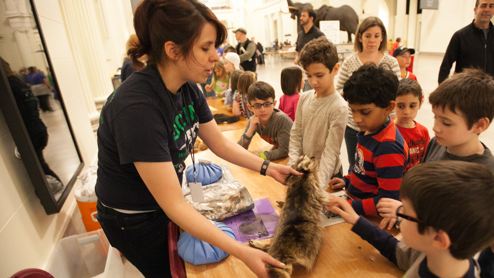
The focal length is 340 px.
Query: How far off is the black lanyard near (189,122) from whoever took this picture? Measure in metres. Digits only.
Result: 1.019
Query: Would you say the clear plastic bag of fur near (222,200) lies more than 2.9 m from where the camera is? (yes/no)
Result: no
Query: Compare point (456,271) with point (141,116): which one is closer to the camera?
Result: point (456,271)
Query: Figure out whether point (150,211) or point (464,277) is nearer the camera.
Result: point (464,277)
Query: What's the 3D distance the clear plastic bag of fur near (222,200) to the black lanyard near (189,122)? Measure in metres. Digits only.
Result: 0.327
